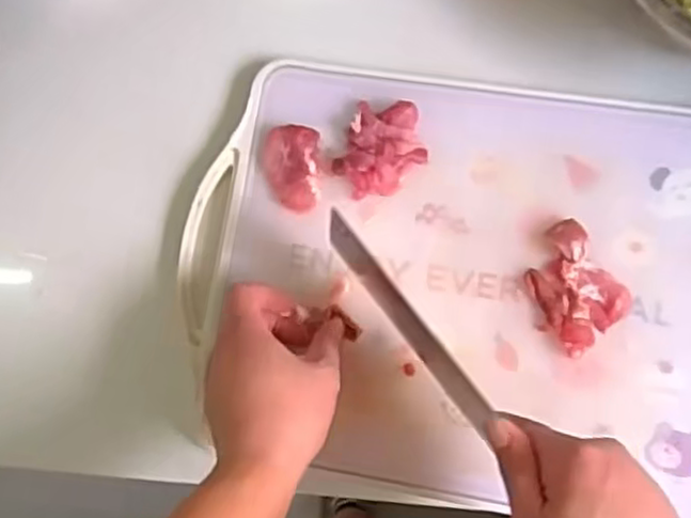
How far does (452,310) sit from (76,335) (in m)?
0.352

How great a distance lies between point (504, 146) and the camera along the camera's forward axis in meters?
0.566

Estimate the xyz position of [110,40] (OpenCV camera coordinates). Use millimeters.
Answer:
(-211, -197, 683)

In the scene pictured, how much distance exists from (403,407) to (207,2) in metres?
0.405

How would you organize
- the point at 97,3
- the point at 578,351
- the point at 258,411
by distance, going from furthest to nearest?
1. the point at 97,3
2. the point at 578,351
3. the point at 258,411

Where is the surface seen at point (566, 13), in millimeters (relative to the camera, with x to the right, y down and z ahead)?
(202, -224, 677)

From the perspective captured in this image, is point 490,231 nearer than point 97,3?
Yes

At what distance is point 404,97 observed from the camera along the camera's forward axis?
1.927ft

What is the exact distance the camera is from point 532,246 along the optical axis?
0.555 metres

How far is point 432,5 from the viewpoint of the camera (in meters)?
0.700

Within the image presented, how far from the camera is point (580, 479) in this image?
0.385 metres

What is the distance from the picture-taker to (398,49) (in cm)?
72.3

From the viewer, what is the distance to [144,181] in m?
0.707

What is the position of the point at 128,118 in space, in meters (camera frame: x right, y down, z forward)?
(-0.200, -0.130, 0.699)

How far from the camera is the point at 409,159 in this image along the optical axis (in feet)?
1.872

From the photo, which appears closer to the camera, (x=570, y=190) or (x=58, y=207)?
(x=570, y=190)

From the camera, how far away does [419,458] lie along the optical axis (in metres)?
0.542

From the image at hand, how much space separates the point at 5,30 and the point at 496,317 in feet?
1.569

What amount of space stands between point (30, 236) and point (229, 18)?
0.874ft

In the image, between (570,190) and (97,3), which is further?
(97,3)

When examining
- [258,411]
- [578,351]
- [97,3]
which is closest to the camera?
[258,411]

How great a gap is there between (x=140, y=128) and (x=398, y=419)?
1.194 feet

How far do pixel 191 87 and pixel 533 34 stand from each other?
1.059 ft
